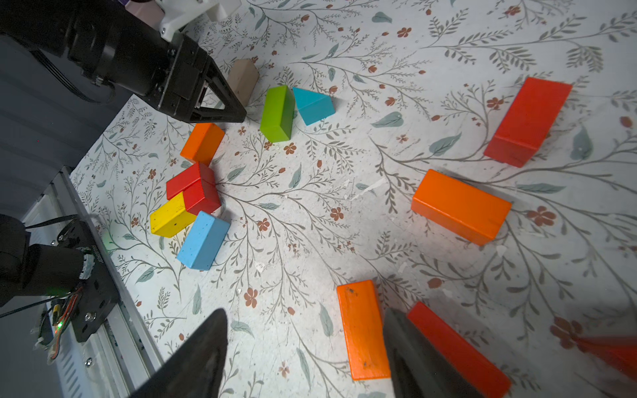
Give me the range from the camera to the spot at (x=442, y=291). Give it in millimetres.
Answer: 181 millimetres.
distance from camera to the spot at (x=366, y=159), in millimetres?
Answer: 244 millimetres.
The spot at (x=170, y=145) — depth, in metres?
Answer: 0.382 metres.
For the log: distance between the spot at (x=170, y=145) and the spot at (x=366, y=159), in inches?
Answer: 13.1 inches.
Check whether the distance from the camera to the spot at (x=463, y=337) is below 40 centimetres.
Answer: Yes.
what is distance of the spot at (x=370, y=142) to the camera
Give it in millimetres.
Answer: 250 millimetres.
